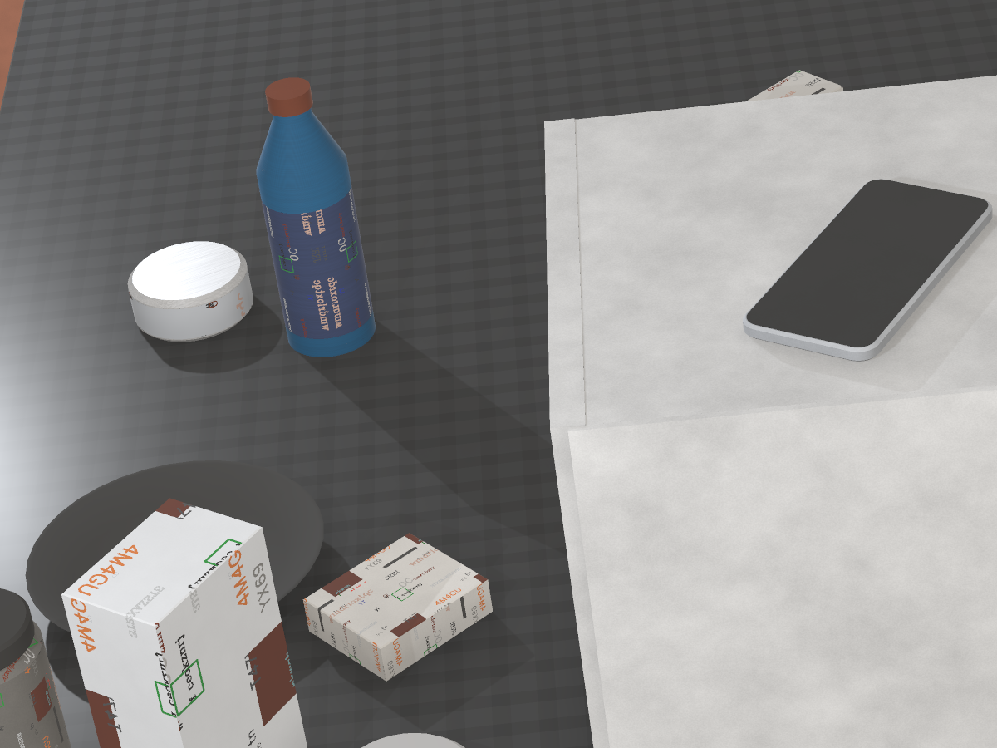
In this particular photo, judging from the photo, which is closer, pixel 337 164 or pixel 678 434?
pixel 678 434

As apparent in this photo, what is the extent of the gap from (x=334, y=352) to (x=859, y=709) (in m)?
0.633

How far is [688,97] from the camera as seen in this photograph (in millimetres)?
2334

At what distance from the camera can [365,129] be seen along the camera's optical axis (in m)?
2.354

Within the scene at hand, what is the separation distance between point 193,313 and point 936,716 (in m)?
0.733

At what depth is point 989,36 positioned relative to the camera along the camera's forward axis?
7.732 feet

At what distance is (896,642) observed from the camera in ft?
5.052

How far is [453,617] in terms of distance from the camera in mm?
1813

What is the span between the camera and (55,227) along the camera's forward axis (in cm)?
228.6

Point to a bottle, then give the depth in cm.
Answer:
(312, 228), 203.6 cm

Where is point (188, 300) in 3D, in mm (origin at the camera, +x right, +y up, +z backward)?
(-215, 51, -2111)

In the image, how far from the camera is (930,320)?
1509mm

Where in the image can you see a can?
[190, 291]

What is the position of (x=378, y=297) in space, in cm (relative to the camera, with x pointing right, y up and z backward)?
(-8.5, 5.4, -214.9)

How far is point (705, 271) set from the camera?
1.572 metres

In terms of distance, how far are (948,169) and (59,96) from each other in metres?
1.031

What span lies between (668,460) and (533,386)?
55.9cm

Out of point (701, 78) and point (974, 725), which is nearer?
point (974, 725)

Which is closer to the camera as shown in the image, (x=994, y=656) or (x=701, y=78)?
(x=994, y=656)
